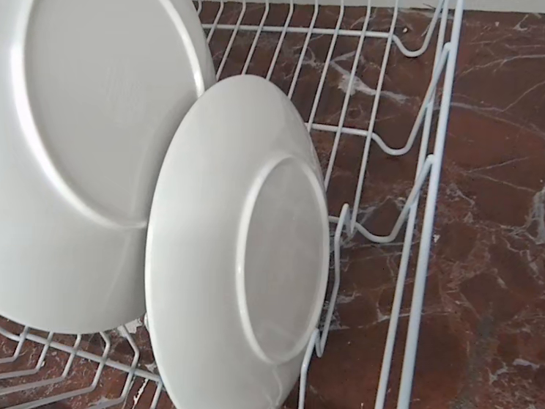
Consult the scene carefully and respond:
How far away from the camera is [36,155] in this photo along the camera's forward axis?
0.169 meters

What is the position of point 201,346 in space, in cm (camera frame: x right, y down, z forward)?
(-3.7, 6.6, 24.2)

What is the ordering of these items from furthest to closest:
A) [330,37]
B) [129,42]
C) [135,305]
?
[330,37] > [135,305] > [129,42]

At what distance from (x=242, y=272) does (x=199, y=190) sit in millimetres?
47

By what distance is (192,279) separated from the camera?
9.30 inches

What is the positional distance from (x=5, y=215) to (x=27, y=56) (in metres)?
0.054

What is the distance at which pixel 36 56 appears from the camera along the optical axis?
171 mm

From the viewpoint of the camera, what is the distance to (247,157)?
0.876 feet

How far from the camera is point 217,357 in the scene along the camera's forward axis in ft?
0.818

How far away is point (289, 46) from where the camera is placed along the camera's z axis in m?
0.529

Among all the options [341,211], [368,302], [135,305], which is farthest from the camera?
[341,211]

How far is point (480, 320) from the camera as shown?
1.212ft

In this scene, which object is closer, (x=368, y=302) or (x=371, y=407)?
(x=371, y=407)

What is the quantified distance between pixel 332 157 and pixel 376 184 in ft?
0.139

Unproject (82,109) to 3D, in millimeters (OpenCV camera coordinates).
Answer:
(-76, -35, 187)

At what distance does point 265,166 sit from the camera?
0.275 metres

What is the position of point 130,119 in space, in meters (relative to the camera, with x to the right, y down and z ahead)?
(-0.062, -0.033, 0.206)

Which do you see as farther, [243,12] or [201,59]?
[243,12]

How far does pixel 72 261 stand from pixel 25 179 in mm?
36

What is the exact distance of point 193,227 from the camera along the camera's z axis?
0.236 meters

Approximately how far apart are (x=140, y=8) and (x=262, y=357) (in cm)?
17.7

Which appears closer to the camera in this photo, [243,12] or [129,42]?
[129,42]

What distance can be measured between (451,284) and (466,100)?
167 millimetres
